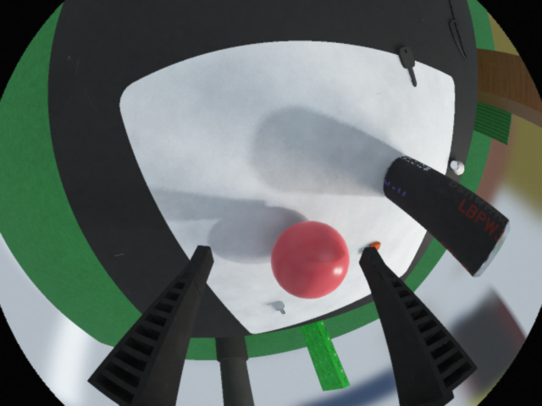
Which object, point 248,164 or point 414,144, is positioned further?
point 414,144

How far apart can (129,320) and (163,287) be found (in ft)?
8.930

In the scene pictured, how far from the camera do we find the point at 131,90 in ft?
0.260

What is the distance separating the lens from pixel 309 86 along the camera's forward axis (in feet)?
0.348

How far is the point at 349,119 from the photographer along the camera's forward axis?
0.406ft

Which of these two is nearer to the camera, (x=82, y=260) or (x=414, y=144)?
(x=414, y=144)

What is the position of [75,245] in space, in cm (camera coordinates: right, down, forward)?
(-170.3, 37.3, 86.6)

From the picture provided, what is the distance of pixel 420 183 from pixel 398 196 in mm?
28

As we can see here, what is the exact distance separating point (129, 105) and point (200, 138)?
61mm

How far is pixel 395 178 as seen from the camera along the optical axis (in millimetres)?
141

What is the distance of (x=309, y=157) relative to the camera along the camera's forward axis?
13.4 centimetres

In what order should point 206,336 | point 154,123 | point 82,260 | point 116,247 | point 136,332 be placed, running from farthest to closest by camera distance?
1. point 82,260
2. point 206,336
3. point 116,247
4. point 154,123
5. point 136,332

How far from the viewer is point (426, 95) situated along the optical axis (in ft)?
0.392

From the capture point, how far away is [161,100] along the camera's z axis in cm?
9.0

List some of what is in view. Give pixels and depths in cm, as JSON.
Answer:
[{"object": "can", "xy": [447, 212], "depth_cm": 8.7}, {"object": "key", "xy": [407, 62], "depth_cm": 9.7}, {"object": "bulb", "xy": [457, 167], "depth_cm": 16.5}, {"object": "bolt", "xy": [279, 306], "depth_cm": 22.5}, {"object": "ball", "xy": [310, 260], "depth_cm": 11.3}]

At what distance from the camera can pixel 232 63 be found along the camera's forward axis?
89 mm

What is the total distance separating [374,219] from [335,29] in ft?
0.651

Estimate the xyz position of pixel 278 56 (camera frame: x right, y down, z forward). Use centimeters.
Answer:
(0.5, -9.7, 9.1)
